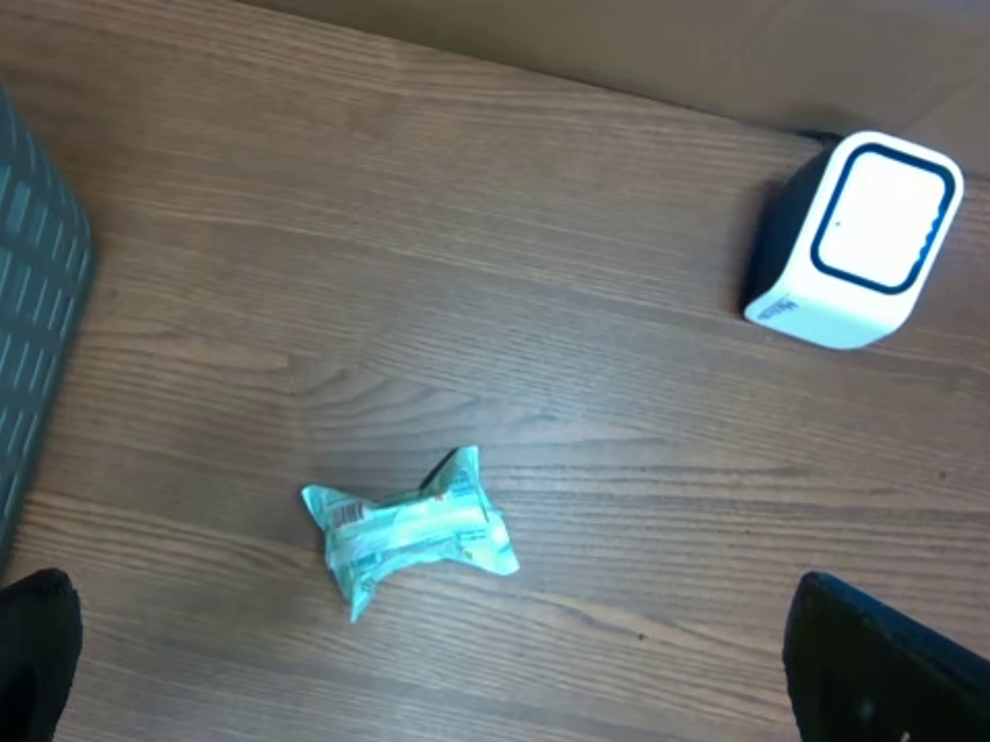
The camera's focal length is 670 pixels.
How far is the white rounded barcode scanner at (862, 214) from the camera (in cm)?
41.8
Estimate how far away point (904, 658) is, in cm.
7.0
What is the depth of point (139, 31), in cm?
48.9
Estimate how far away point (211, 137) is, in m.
0.48
